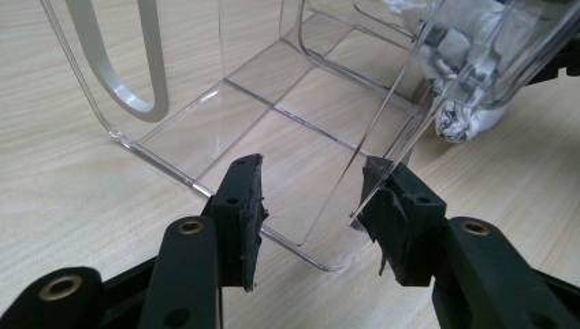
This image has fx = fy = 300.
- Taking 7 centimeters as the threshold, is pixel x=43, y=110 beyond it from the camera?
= Yes.
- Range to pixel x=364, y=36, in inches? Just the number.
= 11.3
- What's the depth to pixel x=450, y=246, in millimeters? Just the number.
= 66
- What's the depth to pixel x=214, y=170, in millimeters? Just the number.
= 160
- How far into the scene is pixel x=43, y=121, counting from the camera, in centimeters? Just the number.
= 16.3
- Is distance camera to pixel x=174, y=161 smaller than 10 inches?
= Yes.
